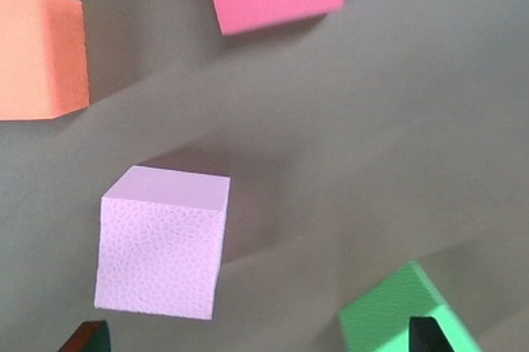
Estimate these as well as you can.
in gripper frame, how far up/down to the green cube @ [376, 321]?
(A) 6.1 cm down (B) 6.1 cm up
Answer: (A) 6.1 cm down
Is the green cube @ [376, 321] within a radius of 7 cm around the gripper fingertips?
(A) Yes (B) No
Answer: (B) No
